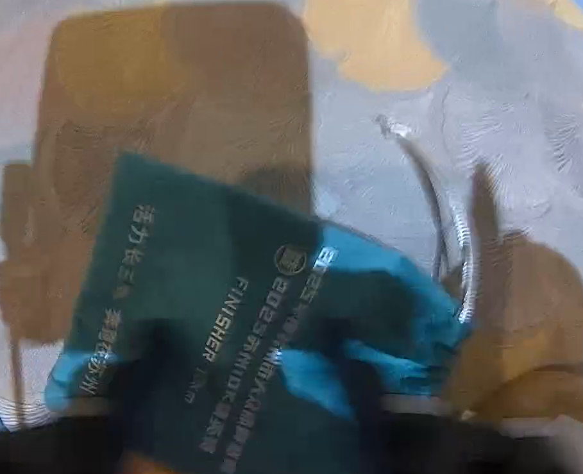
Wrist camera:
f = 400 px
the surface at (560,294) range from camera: 14 centimeters
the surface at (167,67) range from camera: 12 centimeters
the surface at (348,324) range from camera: 10 centimeters
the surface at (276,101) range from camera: 13 centimeters
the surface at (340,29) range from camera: 13 centimeters
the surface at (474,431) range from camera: 8 centimeters
